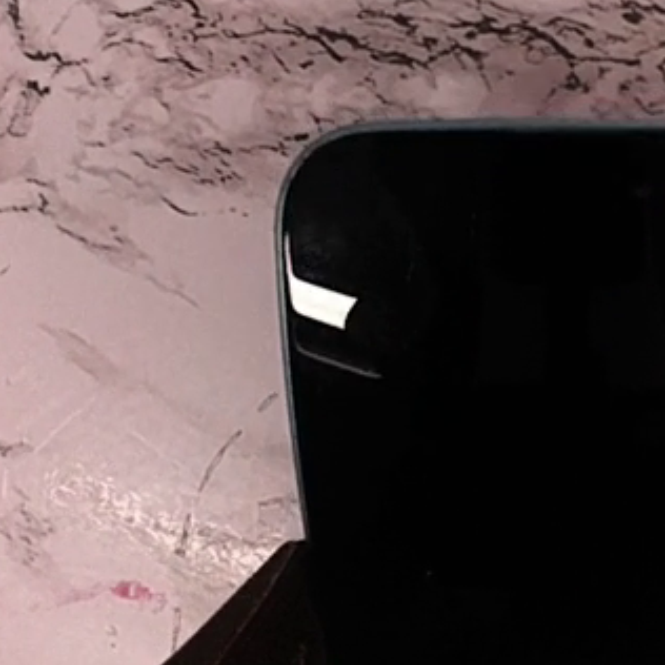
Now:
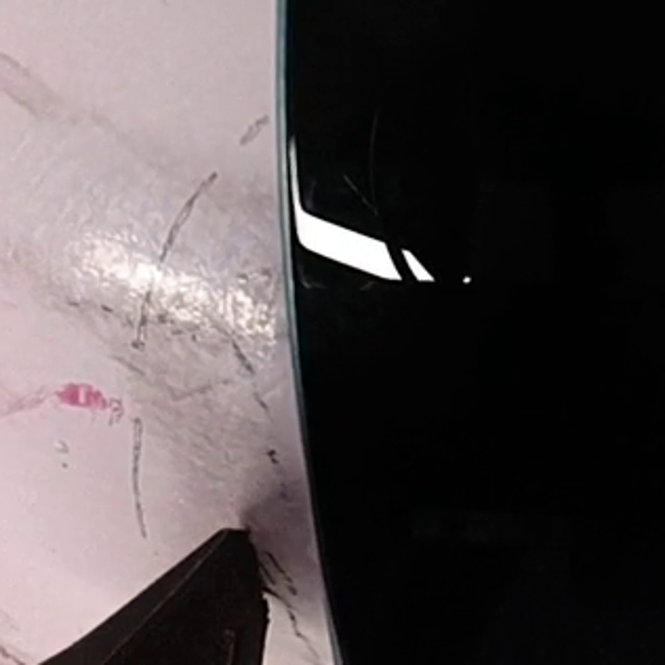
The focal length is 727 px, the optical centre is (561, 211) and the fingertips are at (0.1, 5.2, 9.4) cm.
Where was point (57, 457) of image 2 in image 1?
[107, 639]
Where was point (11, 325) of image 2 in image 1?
[73, 534]
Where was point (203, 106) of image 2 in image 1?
[229, 383]
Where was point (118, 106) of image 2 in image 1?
[166, 379]
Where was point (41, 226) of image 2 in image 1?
[102, 461]
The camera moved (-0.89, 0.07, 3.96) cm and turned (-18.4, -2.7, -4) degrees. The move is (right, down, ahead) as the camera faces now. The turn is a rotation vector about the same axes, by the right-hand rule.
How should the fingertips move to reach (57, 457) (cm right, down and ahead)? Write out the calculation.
Same point in image 1: (107, 639)
Lens distortion: too large to triangulate
Depth by eye: about 9.1 cm
Right of the camera: about -7.9 cm
Down from the camera: about 3.9 cm
From the fingertips = (right, down, depth) - fingertips = (-7.9, 3.9, 9.1) - (0.1, 5.2, 9.4) = (-8.0, -1.3, -0.3) cm
Would closing now pinch that exact spot? no
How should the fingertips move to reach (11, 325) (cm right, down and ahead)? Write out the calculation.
Same point in image 1: (73, 534)
Lens distortion: too large to triangulate
Depth by eye: about 8.6 cm
Right of the camera: about -8.2 cm
Down from the camera: about 1.7 cm
From the fingertips = (right, down, depth) - fingertips = (-8.2, 1.7, 8.6) - (0.1, 5.2, 9.4) = (-8.3, -3.5, -0.8) cm
Would closing now pinch that exact spot? no
